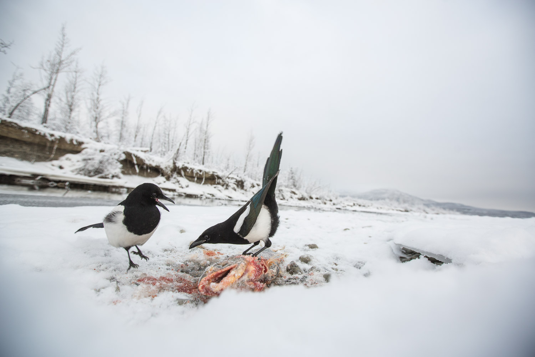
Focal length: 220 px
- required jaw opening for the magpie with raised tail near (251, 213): 4.3 inches.
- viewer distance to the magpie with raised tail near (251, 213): 21.9 inches.
